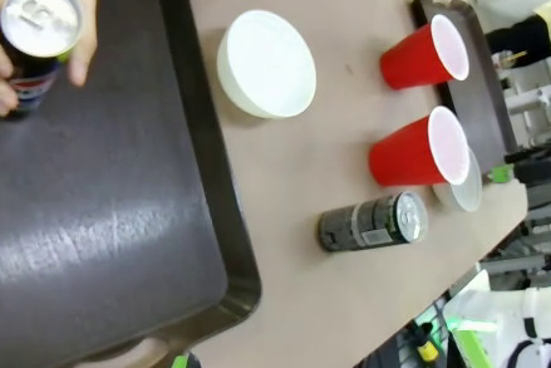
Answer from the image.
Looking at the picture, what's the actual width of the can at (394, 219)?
That'd be about 5 cm.
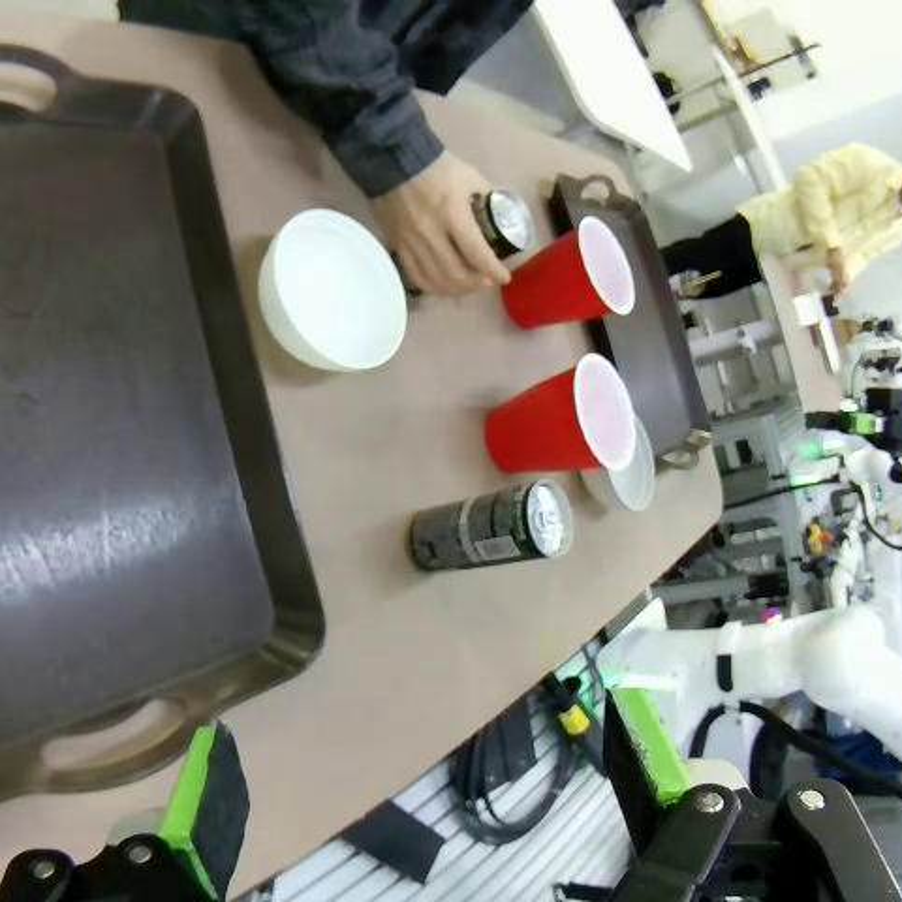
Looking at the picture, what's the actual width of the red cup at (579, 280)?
That'd be about 8 cm.
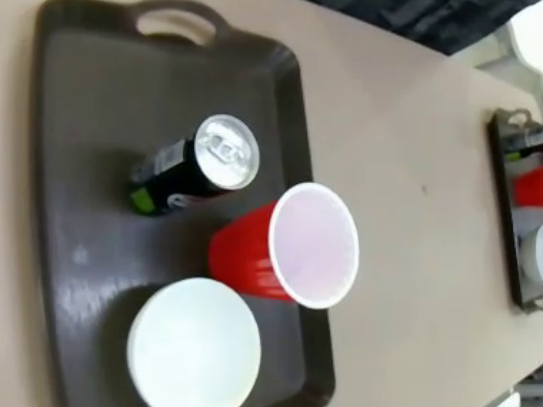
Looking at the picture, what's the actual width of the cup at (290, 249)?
That'd be about 11 cm.
